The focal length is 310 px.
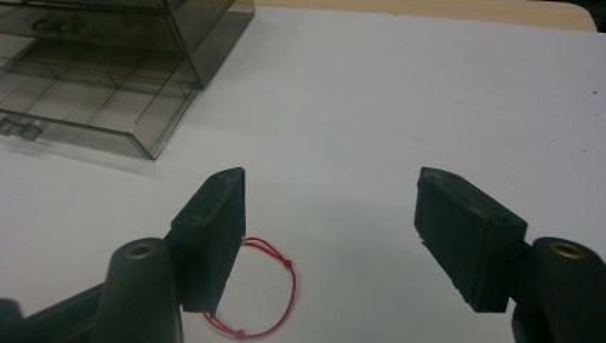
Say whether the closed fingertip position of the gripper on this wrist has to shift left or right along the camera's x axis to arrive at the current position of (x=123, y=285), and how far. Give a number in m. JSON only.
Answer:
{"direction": "left", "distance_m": 0.042}

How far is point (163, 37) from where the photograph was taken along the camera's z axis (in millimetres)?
236

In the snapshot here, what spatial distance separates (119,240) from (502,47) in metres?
0.35

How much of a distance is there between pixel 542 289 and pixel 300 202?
0.15 meters

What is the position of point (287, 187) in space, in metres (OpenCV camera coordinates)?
(-0.009, 0.011, 0.209)

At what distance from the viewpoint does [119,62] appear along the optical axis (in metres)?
0.31

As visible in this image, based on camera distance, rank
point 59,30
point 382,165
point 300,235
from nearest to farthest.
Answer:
point 300,235, point 382,165, point 59,30

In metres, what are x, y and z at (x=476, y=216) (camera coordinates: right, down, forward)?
(0.041, 0.010, 0.072)

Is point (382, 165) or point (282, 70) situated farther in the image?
point (282, 70)

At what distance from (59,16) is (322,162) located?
9.54 inches

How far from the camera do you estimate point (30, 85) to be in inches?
11.77

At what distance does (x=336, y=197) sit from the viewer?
20.1 centimetres

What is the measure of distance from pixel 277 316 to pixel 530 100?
243 mm

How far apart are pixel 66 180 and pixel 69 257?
6.6cm

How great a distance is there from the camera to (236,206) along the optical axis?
0.297 ft

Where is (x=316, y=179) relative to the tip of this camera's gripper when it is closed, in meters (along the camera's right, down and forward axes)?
(0.001, -0.003, 0.099)

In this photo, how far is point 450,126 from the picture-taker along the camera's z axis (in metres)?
0.23

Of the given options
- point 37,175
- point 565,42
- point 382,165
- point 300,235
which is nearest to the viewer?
point 300,235

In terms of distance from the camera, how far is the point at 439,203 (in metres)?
0.09

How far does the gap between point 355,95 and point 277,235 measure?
0.444 feet

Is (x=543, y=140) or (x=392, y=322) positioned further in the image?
(x=543, y=140)

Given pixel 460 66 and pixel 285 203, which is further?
pixel 460 66

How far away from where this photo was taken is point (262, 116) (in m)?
0.25

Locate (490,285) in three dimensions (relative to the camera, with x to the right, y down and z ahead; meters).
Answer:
(0.043, 0.026, 0.070)

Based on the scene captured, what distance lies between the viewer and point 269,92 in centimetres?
26.7

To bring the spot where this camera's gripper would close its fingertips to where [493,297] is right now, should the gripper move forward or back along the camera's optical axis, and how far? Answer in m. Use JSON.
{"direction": "back", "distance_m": 0.041}

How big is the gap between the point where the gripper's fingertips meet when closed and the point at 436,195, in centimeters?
3.9
